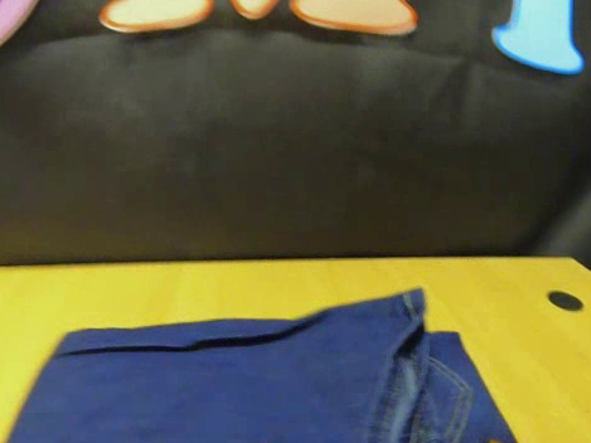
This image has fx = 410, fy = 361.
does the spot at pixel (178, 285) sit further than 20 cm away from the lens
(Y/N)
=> Y
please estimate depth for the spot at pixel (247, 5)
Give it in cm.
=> 38.3 cm
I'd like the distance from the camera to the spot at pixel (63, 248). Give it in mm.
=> 483 mm
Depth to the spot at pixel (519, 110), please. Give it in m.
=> 0.443 m
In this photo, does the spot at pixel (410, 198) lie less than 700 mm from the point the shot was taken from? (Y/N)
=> Y
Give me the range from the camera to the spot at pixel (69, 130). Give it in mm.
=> 417 mm
